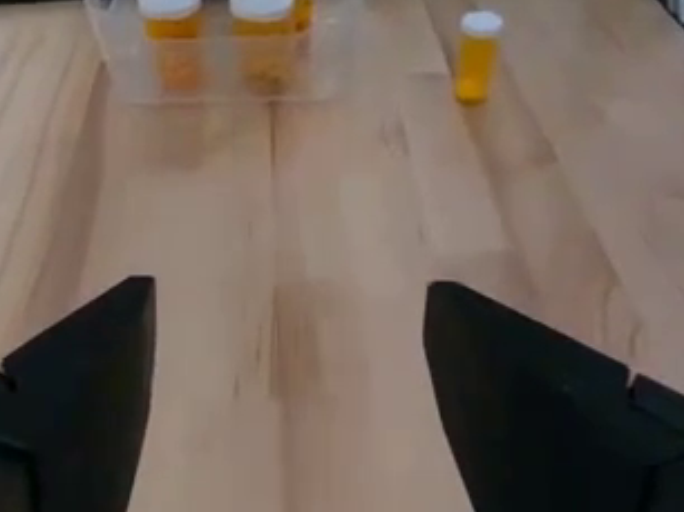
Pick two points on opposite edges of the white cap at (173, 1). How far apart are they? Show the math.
Real size ≈ 4.4 cm
Opposite edges: (137, 1), (200, 1)
Size in the image = 200 - 137 = 63 px
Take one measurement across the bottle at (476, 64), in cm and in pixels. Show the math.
Real size ≈ 6.1 cm
Opposite edges: (472, 100), (483, 12)
Size in the image = sqrt((483 - 472)^2 + (100 - 12)^2) = 89 px
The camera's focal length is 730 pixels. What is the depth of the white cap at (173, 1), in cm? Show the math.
Depth = focal length * real size / size in the image = 730 * 4.4 / 63 = 51.0 cm
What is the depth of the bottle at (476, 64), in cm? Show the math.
Depth = focal length * real size / size in the image = 730 * 6.1 / 89 = 50.0 cm
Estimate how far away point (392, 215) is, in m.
0.430
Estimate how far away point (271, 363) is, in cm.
35.5
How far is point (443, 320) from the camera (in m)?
0.099
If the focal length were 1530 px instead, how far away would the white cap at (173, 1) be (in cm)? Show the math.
Depth = focal length * real size / size in the image = 1530 * 4.4 / 63 = 106.9 cm
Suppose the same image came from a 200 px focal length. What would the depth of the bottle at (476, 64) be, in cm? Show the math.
Depth = focal length * real size / size in the image = 200 * 6.1 / 89 = 13.7 cm
